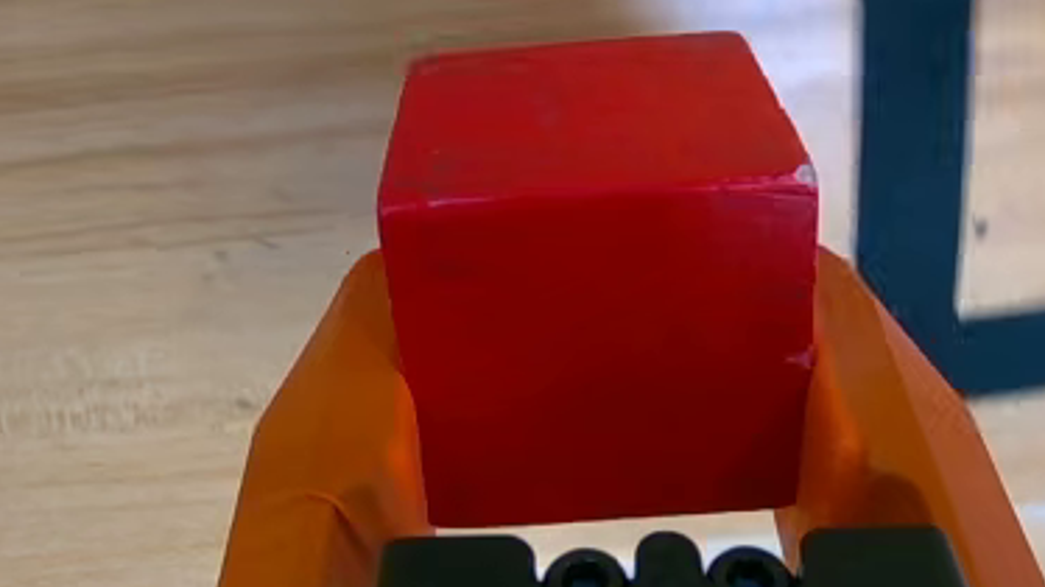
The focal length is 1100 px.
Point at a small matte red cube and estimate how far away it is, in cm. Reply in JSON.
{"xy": [599, 208], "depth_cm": 9.8}
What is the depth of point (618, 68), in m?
0.124
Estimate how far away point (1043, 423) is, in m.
0.215
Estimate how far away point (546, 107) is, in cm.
11.5
